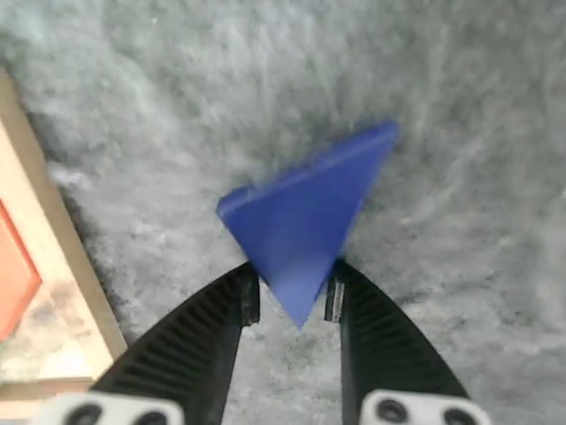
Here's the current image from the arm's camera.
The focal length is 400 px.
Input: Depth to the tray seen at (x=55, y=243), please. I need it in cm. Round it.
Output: About 11 cm.
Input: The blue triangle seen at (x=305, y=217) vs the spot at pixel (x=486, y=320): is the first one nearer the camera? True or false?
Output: True.
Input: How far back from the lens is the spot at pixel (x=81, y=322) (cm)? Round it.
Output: About 13 cm.
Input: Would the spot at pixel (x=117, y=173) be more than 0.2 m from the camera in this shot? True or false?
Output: False.
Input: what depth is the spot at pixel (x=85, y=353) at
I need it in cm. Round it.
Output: About 13 cm.
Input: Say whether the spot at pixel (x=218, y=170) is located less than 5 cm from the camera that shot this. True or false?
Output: False.
